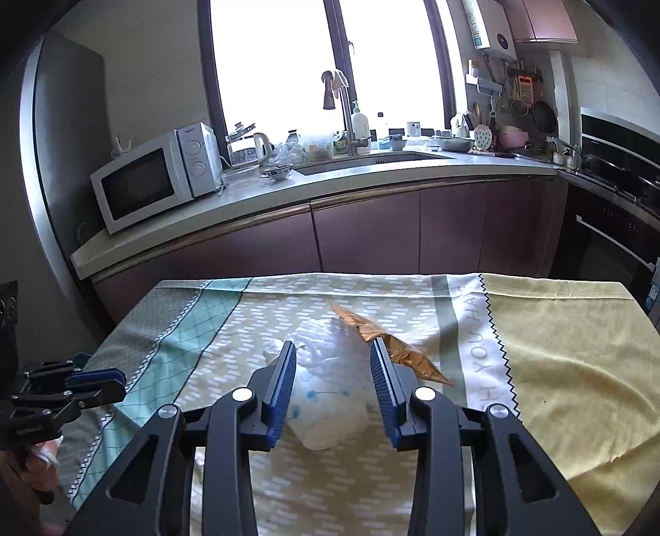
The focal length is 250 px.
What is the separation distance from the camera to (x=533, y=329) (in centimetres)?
23.1

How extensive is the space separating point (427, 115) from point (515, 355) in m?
1.63

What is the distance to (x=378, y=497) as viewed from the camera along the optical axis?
13.5 cm

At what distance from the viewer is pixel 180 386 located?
0.24 metres

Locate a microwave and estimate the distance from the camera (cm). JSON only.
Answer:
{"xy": [157, 182], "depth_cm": 62.5}

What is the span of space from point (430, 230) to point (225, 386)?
78.4cm

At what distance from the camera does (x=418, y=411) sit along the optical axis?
0.237 feet

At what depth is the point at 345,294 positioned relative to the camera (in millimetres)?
339

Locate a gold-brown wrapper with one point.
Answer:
(417, 363)

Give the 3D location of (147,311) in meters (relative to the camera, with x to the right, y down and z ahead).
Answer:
(-0.334, 0.047, 0.372)

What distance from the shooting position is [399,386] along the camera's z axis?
0.08 meters

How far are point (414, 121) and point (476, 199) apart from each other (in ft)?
2.14

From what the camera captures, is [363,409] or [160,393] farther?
[160,393]

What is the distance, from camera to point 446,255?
88.7 cm

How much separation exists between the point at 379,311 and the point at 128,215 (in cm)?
86.5

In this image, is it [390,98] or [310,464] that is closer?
[310,464]

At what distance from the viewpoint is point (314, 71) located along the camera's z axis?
0.96 meters

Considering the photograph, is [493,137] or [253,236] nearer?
[253,236]

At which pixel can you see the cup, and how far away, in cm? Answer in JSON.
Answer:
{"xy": [330, 412], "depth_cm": 15.4}

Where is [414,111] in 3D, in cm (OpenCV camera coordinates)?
(51.1, -107.5, 124.0)

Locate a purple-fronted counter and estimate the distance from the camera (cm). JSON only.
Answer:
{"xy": [371, 231], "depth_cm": 74.0}
